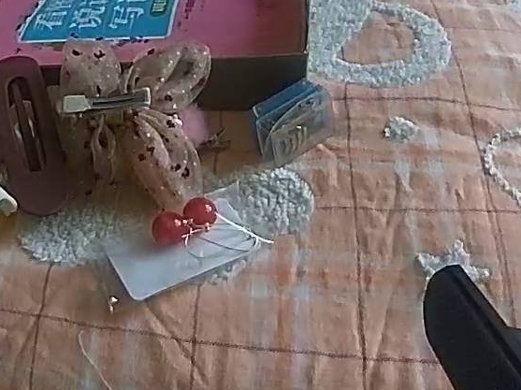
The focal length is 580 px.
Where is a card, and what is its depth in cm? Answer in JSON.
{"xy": [170, 266], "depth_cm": 26.8}
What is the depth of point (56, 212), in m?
0.31
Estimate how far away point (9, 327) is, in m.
0.26
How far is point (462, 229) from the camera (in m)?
0.26
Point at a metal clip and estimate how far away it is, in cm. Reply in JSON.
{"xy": [111, 102], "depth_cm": 29.6}
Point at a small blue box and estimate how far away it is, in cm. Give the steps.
Pixel: (290, 124)
Edges: (257, 143), (329, 100)
Size in pixels = √((329 - 257)² + (143 - 100)²) = 84 px
True size ≈ 4.8 cm
Distance = focal length × true size / size in pixels = 580 × 4.8 / 84 = 33.1 cm
